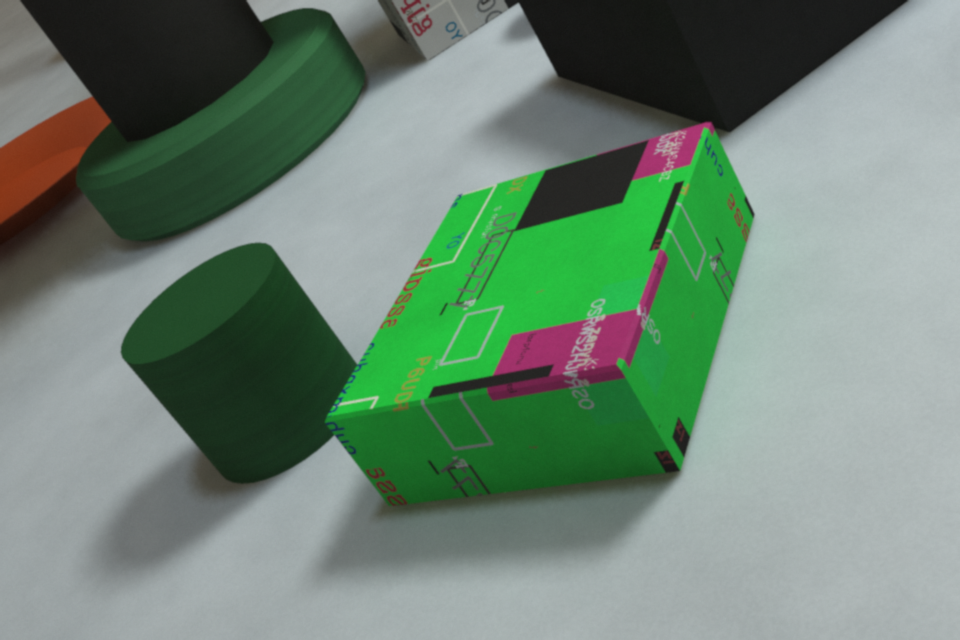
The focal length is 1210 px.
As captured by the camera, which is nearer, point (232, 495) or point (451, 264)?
point (451, 264)

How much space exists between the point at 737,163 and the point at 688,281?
7.6 cm

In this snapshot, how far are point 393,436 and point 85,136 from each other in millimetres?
524

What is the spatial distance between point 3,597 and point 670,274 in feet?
0.68

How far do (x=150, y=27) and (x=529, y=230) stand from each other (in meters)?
0.26

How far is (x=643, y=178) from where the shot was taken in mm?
270

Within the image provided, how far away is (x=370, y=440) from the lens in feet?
0.84

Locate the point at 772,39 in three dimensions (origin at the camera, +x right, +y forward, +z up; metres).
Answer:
(0.078, 0.323, 0.075)

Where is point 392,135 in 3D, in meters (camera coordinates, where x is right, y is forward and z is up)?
(-0.034, 0.464, 0.071)

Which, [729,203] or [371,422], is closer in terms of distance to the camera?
[371,422]

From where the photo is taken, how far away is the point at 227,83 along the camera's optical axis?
49.8 centimetres

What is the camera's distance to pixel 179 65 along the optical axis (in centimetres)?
48.7

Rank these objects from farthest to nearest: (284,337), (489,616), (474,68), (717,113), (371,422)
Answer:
(474,68) → (717,113) → (284,337) → (371,422) → (489,616)

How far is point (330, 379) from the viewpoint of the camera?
0.31m

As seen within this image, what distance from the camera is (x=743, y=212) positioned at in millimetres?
283

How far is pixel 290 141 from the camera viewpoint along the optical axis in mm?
487

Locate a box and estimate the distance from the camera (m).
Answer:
(554, 328), 0.239 m

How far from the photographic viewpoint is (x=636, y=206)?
0.857 feet
